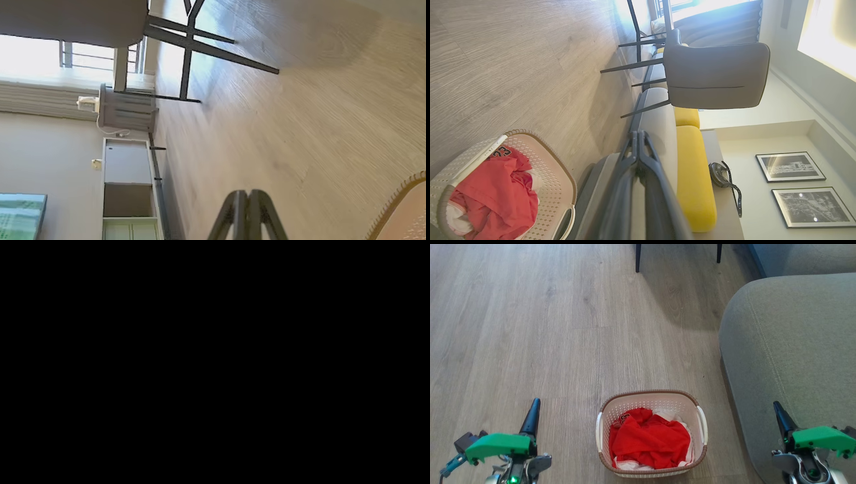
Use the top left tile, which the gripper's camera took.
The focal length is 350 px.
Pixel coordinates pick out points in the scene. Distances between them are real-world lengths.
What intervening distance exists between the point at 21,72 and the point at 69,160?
1180mm

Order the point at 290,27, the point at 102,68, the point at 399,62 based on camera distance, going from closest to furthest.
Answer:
1. the point at 399,62
2. the point at 290,27
3. the point at 102,68

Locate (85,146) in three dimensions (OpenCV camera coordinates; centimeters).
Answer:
(-119.8, 25.3, 345.8)

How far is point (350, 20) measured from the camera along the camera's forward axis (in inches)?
29.78

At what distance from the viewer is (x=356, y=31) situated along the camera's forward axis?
0.733 metres

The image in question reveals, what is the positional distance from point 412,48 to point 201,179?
1.436 m

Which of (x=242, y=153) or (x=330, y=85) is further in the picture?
(x=242, y=153)

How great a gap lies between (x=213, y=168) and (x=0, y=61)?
10.159 feet

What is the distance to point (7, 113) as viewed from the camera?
3.767m

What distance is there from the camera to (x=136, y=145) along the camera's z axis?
9.463 ft

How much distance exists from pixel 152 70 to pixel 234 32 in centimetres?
245.0

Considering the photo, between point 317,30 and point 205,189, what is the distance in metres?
1.118

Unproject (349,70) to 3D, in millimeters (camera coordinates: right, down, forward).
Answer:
(296, -107, 746)

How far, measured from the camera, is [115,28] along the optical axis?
37.66 inches

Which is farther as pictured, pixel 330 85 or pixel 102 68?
pixel 102 68

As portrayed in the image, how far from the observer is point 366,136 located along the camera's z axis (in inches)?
26.50

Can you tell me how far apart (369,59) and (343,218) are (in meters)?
0.336

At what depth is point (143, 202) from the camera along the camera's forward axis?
8.219ft

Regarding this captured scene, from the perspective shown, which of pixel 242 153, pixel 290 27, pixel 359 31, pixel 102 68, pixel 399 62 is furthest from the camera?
pixel 102 68

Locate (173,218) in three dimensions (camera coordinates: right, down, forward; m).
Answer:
(-0.275, 0.694, 2.491)

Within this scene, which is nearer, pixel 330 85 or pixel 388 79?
pixel 388 79

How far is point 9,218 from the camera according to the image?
2.438 m

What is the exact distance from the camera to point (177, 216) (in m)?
2.399
